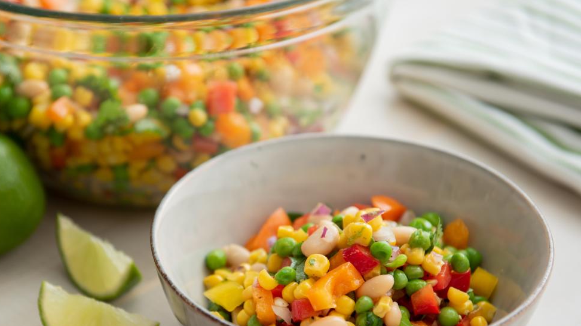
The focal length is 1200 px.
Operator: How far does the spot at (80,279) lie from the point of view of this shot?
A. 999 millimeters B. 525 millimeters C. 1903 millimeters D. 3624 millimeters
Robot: B.
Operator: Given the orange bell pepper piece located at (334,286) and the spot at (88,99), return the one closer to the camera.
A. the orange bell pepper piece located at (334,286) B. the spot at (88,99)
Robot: A.
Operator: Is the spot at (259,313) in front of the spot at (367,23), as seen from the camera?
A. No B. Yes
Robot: B.
